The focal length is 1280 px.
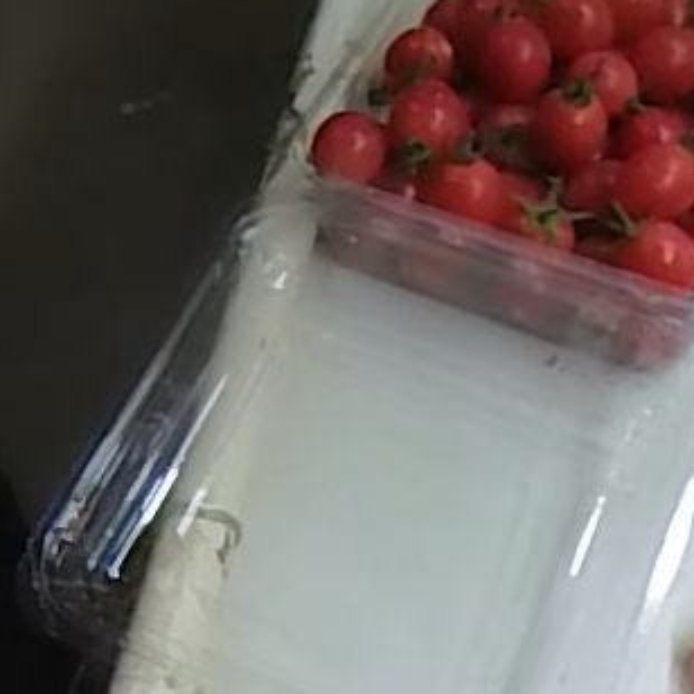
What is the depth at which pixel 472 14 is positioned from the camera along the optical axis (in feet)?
1.608

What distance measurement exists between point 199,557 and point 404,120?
168 millimetres

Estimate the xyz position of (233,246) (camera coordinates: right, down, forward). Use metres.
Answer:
(-0.039, -0.034, 0.436)

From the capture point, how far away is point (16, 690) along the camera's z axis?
2.074 feet

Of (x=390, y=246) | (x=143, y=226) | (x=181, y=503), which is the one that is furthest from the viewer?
(x=143, y=226)

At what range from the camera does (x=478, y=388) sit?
0.459 m

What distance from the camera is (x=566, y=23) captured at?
48.1cm

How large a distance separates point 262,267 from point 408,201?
55mm

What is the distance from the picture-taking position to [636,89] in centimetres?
46.9

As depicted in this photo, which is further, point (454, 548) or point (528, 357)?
point (528, 357)

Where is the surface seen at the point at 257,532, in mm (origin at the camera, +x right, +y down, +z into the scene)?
(-29, 61, 414)

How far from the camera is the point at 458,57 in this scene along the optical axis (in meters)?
0.492

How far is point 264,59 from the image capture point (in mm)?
1586

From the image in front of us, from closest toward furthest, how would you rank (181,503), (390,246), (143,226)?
1. (181,503)
2. (390,246)
3. (143,226)

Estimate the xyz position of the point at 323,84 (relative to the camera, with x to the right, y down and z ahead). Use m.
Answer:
(-0.010, -0.107, 0.535)

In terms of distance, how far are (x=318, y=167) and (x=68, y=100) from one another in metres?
1.282

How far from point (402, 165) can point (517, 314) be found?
0.225 ft

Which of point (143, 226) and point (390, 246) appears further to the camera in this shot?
point (143, 226)

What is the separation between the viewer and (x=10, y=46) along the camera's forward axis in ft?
5.484

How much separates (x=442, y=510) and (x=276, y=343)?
0.267 feet

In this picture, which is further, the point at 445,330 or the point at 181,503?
the point at 445,330

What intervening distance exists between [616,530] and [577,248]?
9.6 cm

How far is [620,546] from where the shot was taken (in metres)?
0.421
